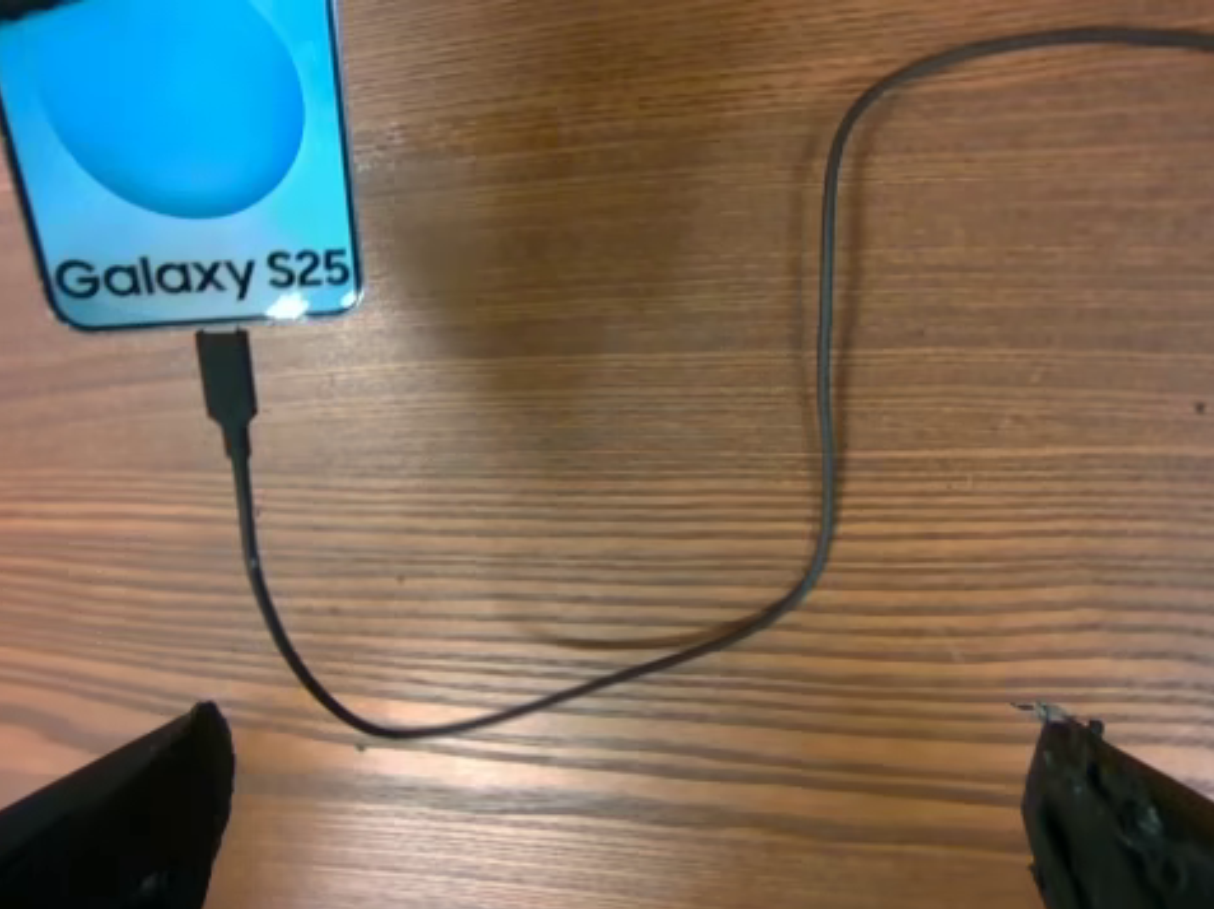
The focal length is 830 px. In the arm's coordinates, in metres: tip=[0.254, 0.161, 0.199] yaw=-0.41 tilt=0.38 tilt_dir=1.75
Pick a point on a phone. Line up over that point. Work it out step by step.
Phone: at (166, 98)
Spot straight below the gripper: (758, 486)
Gap right in the picture: about -0.118 m
Gap up in the picture: about 0.100 m
Picture right, in the arm's axes = (cos(yaw), sin(yaw)) = (cos(-0.41), sin(-0.41)) = (0.917, -0.399)
Picture up, in the arm's axes = (-sin(yaw), cos(yaw)) = (0.399, 0.917)
Move = gap right * picture right + gap up * picture up = -0.118 * (0.917, -0.399) + 0.100 * (0.399, 0.917) = (-0.068, 0.139) m
New position = tip + move = (0.254, 0.161) + (-0.068, 0.139) = (0.186, 0.300) m
Distance to move = sqrt((-0.068)^2 + 0.139^2) = 0.155 m
Lined up to begin with (within 0.02 m)? 0.155 >= 0.02, so no
